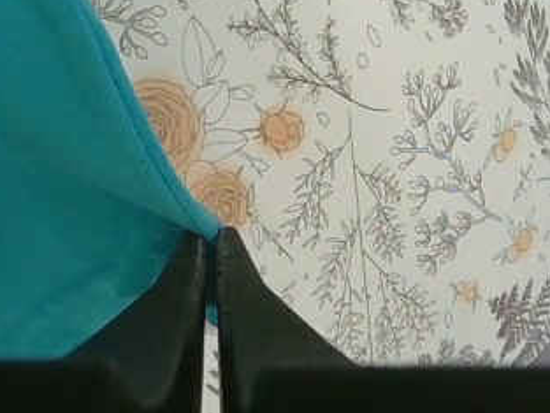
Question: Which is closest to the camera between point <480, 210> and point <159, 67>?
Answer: Point <159, 67>

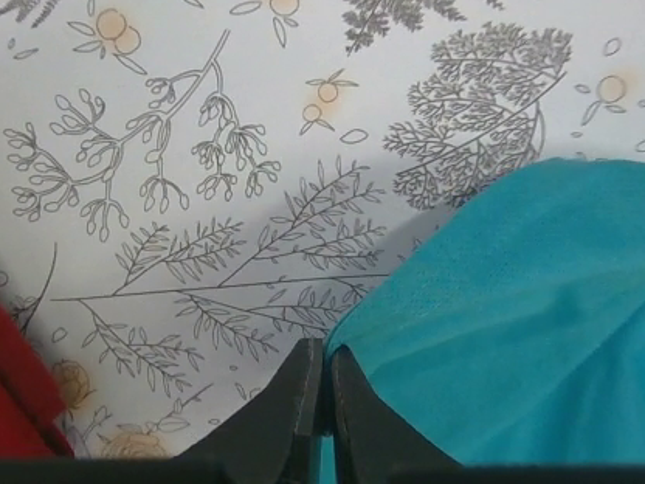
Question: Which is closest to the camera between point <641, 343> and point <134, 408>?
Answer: Point <641, 343>

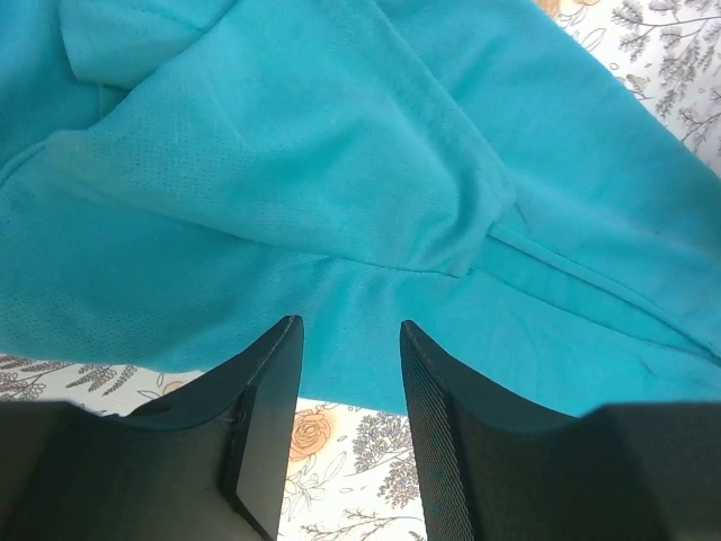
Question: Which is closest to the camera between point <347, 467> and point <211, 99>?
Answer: Point <211, 99>

